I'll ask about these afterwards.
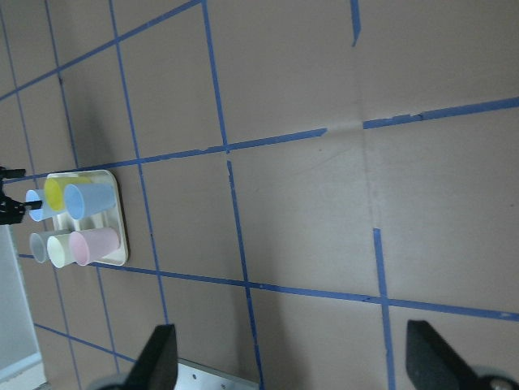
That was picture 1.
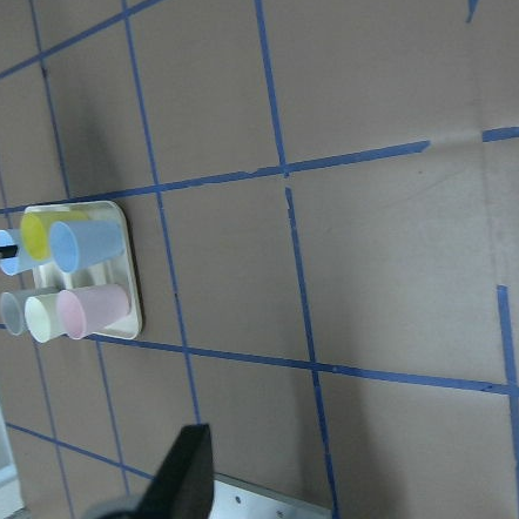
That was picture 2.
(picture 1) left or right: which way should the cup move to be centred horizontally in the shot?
right
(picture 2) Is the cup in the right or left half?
left
